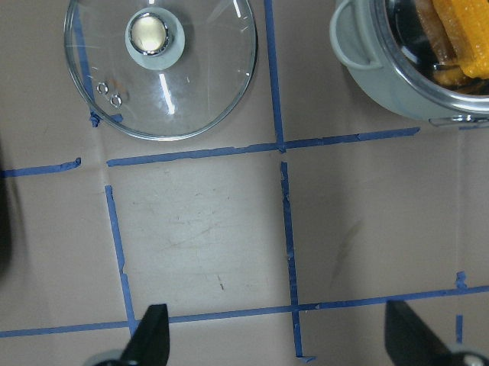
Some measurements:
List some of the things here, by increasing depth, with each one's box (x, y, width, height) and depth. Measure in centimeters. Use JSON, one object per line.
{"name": "white pot", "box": [330, 0, 159, 126], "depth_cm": 33.3}
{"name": "yellow corn cob", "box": [432, 0, 57, 79], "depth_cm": 36.3}
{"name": "glass pot lid", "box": [385, 0, 104, 97], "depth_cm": 39.8}
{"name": "glass pot lid", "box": [64, 0, 193, 140], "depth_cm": 45.5}

